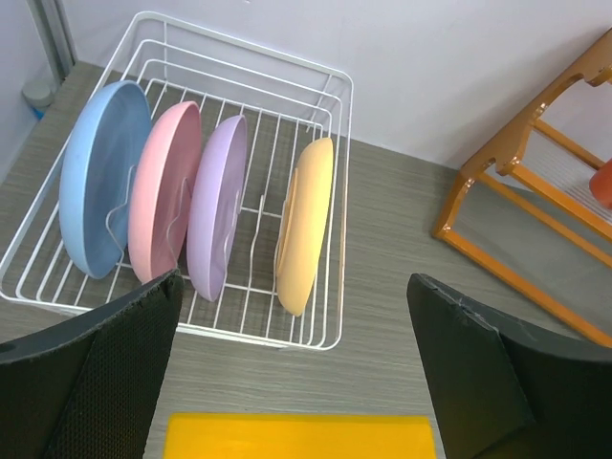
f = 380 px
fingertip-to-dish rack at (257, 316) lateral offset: Left 57mm
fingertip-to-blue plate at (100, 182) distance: 295mm
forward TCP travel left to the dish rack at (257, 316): 137mm
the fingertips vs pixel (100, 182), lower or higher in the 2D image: Lower
